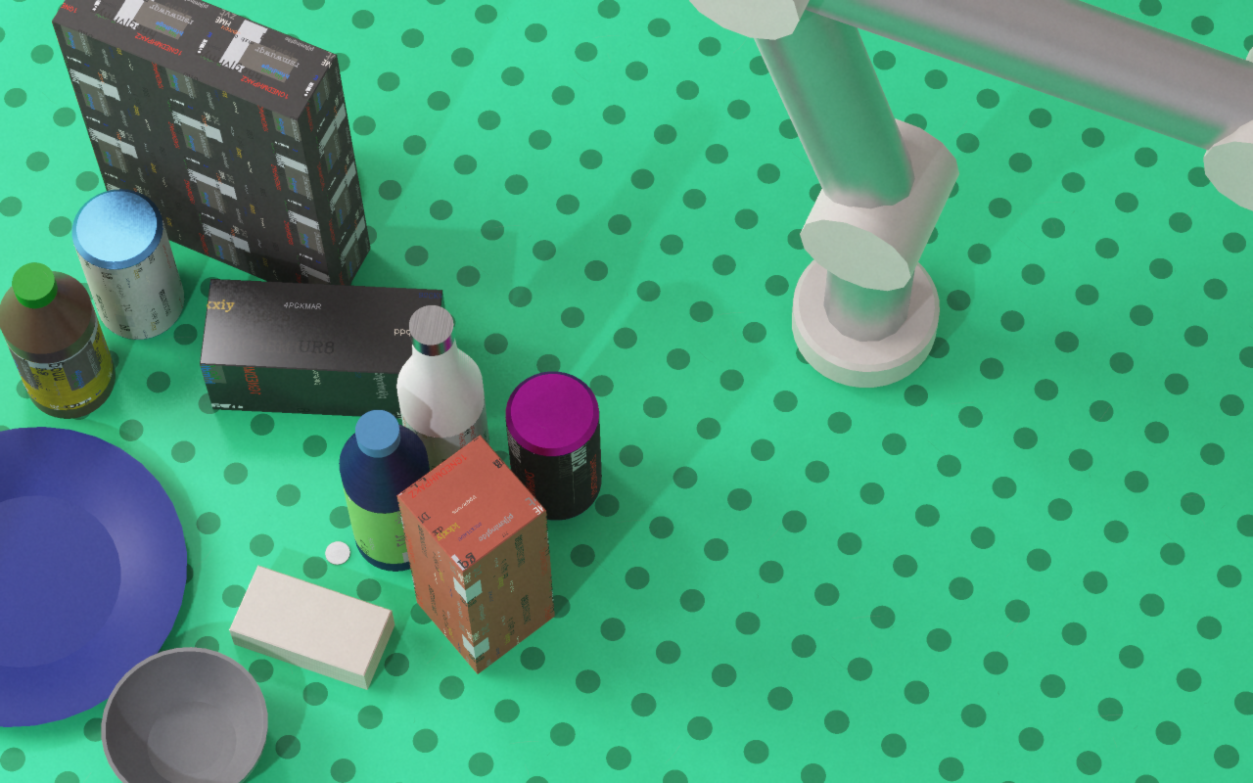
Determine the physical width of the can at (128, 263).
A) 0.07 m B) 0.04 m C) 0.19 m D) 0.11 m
A
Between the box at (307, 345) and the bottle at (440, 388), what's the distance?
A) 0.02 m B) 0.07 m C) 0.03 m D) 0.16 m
D
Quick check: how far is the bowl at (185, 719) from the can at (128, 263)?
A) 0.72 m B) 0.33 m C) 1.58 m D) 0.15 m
B
